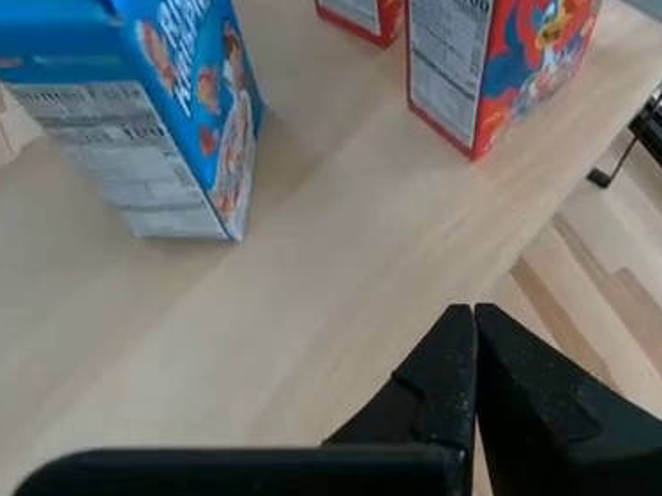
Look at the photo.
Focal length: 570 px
[request] What's the depth of the surface at <514, 177> in this frame in m? Answer in a sentence.
[reply] The distance from the camera to the surface at <514, 177> comes out to 0.240 m.
[request] 0.1 m: is the surface at <288, 438> farther than that from the camera? Answer yes or no.
[reply] Yes
[request] How far off is the surface at <297, 334> from whoever took this picture in m? Answer in a sentence.
[reply] In this image, the depth of the surface at <297, 334> is roughly 0.235 m.
[request] What is the true 3D distance from the surface at <288, 438> to the surface at <184, 87> in m? Answer in a sentence.
[reply] The surface at <288, 438> and the surface at <184, 87> sit about 0.129 m from each other.
[request] From where the camera sits, does the surface at <184, 87> lie nearer than the surface at <304, 78>? Answer yes or no.
[reply] Yes
[request] Has the surface at <274, 149> got more than 0.1 m of space between it and the camera? Answer yes or no.
[reply] Yes
[request] How far does the camera sit from the surface at <233, 357> in m? Answer in a sentence.
[reply] The depth of the surface at <233, 357> is 0.236 m.
